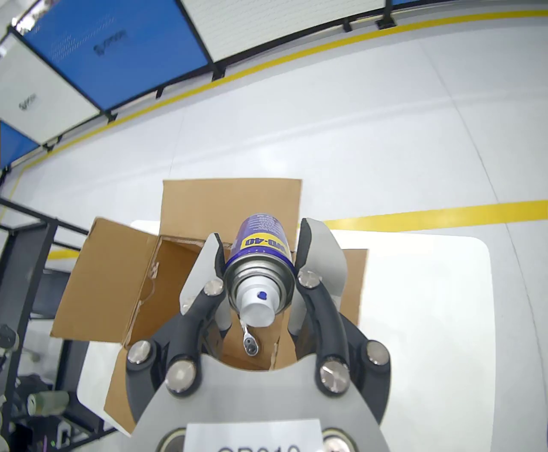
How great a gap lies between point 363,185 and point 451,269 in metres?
0.806

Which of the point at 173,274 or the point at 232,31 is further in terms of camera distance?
the point at 232,31

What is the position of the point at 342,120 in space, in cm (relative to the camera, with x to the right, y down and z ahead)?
(51.8, -68.8, 131.1)

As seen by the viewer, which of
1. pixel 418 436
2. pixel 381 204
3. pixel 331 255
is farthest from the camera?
pixel 381 204

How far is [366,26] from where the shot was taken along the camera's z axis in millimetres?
1520

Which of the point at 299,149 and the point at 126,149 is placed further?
the point at 126,149

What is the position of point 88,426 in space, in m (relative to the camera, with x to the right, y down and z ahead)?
(-0.722, 0.829, 0.789)

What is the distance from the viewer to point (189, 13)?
1514 mm

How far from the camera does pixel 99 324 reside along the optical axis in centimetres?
37.5

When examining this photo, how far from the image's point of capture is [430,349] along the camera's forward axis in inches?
13.86

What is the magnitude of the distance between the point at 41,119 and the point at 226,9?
2544 mm

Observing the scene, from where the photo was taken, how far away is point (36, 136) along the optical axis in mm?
2534

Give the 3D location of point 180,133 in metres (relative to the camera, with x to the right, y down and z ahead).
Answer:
(-0.757, -0.837, 1.855)

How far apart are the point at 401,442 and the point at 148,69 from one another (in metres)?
2.799

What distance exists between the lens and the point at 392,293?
15.81 inches

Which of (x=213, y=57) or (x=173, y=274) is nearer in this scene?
(x=173, y=274)

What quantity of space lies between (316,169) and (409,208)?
1.773ft

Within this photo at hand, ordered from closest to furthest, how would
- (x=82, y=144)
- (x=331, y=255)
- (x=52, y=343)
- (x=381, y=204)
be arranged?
(x=331, y=255), (x=381, y=204), (x=52, y=343), (x=82, y=144)

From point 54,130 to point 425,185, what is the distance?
3905 millimetres

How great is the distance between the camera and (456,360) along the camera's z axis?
333 millimetres

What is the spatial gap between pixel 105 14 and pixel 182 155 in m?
1.254

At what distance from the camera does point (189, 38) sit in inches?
65.80

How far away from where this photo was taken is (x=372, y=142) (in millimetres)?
1180
